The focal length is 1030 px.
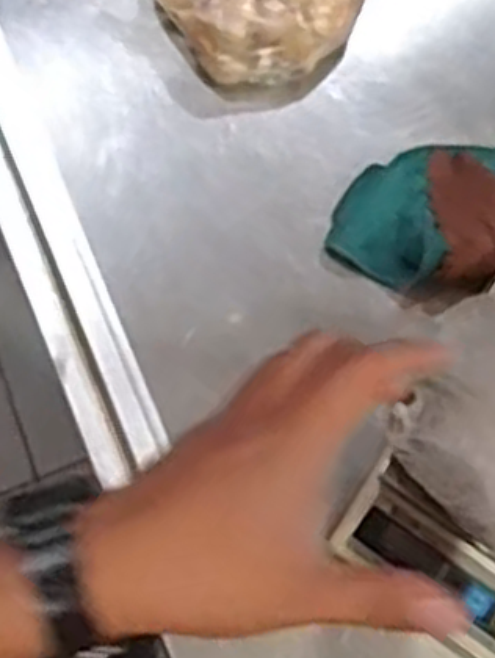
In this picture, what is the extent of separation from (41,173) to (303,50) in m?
0.24

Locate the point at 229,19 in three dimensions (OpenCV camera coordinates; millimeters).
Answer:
(-14, -247, 796)

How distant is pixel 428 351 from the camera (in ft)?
1.43

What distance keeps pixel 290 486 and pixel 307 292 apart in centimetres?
40.5

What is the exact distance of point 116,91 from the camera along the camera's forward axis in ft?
2.83

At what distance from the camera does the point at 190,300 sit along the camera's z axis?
80.9 cm

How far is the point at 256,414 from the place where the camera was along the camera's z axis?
43.0 centimetres

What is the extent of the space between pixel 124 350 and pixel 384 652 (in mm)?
277

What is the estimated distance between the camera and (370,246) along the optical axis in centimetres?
80.7

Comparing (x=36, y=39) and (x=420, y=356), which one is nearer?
(x=420, y=356)

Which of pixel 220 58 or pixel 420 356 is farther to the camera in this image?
pixel 220 58

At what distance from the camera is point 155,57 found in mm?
863

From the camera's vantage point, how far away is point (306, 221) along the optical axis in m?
0.84

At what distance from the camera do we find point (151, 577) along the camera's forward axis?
39.6cm

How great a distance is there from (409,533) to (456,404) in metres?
0.12

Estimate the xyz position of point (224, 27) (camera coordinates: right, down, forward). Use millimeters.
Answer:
(-18, -241, 797)

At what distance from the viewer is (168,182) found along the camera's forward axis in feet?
2.80

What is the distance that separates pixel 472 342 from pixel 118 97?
0.39 metres

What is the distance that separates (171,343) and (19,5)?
0.33 meters

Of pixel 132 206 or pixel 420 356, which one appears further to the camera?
pixel 132 206

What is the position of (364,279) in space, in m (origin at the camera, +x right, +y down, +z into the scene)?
(0.091, -0.040, 0.811)
